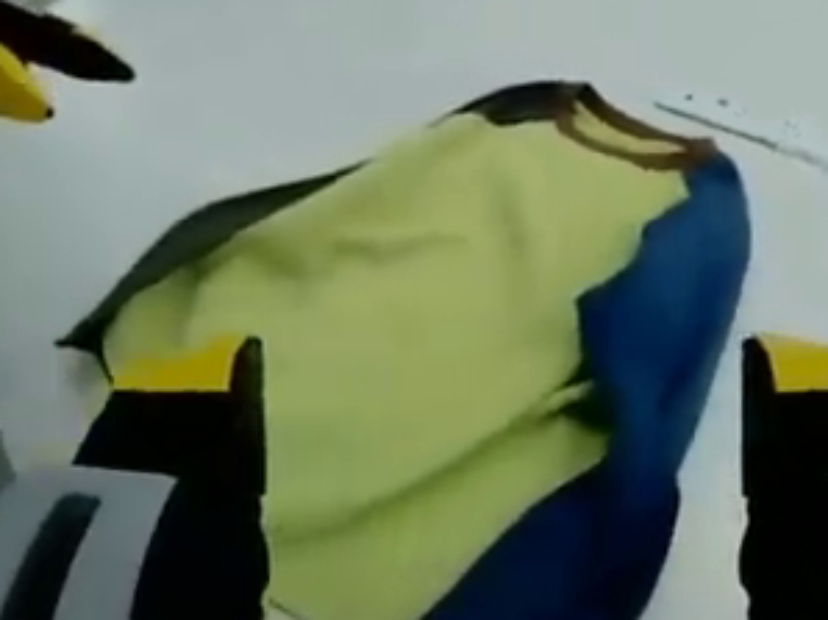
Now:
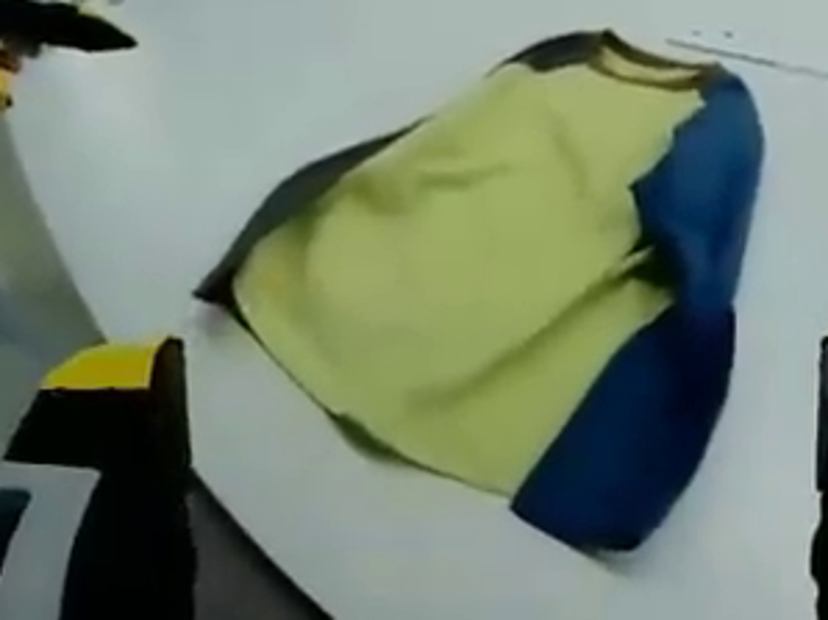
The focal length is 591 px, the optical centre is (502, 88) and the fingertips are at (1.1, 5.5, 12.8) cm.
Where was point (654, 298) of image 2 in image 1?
[584, 448]
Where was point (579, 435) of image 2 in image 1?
[469, 602]
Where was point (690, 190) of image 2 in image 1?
[651, 309]
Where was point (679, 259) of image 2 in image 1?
[621, 406]
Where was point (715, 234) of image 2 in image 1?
[671, 377]
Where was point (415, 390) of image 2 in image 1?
[283, 511]
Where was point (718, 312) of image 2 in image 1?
[658, 482]
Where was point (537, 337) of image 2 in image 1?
[438, 472]
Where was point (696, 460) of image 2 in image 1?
out of view
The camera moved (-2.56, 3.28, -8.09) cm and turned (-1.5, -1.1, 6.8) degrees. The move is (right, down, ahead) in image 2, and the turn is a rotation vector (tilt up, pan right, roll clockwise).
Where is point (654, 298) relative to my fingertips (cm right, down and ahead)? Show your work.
Same point in image 1: (584, 448)
Lens distortion: too large to triangulate
Depth by eye ≈ 32.9 cm
Right of the camera ≈ 9.1 cm
Down from the camera ≈ 12.6 cm
Offset = (right, down, depth) - fingertips = (9.1, 12.6, 32.9) - (1.1, 5.5, 12.8) = (8.0, 7.1, 20.1) cm
Between the fingers? no
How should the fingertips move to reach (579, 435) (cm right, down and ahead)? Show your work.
Same point in image 1: (469, 602)
Lens distortion: too large to triangulate
Depth by eye ≈ 25.9 cm
Right of the camera ≈ 3.9 cm
Down from the camera ≈ 17.5 cm
Offset = (right, down, depth) - fingertips = (3.9, 17.5, 25.9) - (1.1, 5.5, 12.8) = (2.8, 12.0, 13.1) cm
Between the fingers? no
